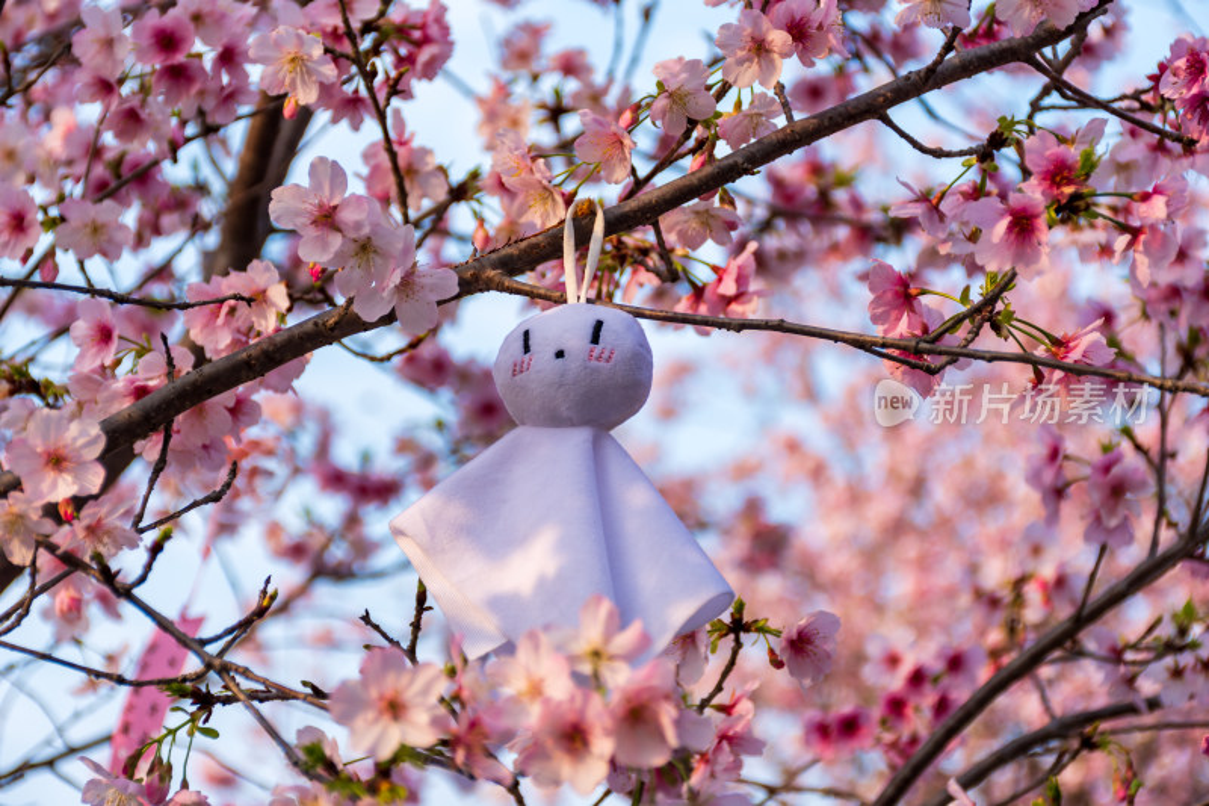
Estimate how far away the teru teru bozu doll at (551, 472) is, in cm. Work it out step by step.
Opposite edges: (568, 210), (704, 626)
Actual size ≈ 14.3 cm
Apparent size = sqrt((704 - 568)^2 + (626 - 210)^2) = 438 px
Focal length ≈ 3330 px
Distance = focal length * actual size / apparent size = 3330 * 14.3 / 438 = 108.7 cm
